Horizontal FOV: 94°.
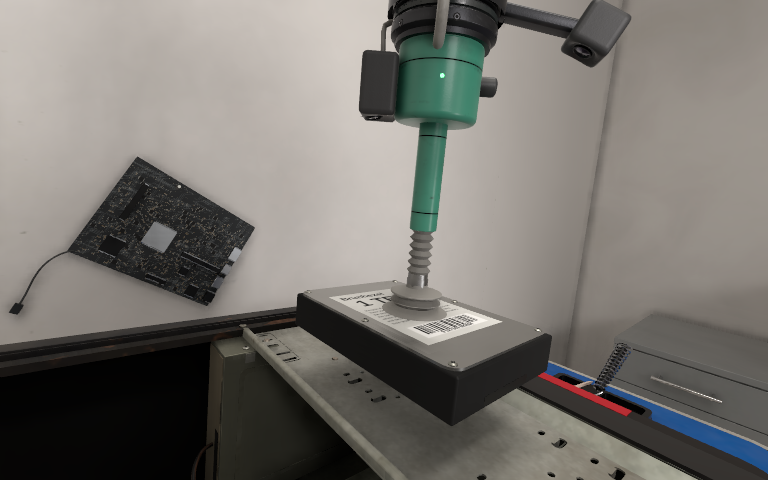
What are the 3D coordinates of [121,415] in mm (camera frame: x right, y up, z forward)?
(-222, -149, 304)

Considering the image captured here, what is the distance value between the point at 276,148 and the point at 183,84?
0.174 metres

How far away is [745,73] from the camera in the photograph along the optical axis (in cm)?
140.6

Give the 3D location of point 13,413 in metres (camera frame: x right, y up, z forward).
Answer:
(-0.269, -0.126, 0.260)

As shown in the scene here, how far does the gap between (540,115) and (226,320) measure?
1.349m

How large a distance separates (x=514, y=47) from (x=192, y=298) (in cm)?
117.0

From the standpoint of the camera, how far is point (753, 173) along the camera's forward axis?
139.2 cm

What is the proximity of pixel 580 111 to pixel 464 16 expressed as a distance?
1665mm

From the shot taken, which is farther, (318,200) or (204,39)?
(318,200)

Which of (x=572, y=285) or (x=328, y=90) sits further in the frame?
(x=572, y=285)

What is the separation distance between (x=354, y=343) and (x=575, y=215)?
176.6 centimetres

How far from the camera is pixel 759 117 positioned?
54.30 inches

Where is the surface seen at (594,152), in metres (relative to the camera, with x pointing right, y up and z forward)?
(1.027, 0.427, 1.751)

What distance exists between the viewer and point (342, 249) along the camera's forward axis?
0.813m

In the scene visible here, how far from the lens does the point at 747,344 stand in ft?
4.324

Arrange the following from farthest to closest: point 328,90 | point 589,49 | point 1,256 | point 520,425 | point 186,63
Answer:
point 328,90
point 186,63
point 1,256
point 520,425
point 589,49

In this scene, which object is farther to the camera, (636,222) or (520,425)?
(636,222)

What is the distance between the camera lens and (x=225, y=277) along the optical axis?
647 mm

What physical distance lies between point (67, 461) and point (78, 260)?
1.050 ft

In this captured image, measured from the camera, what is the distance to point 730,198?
1.440 m

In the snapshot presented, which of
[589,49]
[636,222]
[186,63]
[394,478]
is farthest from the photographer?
[636,222]

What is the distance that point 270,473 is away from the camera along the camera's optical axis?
1.115ft

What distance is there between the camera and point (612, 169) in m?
1.744
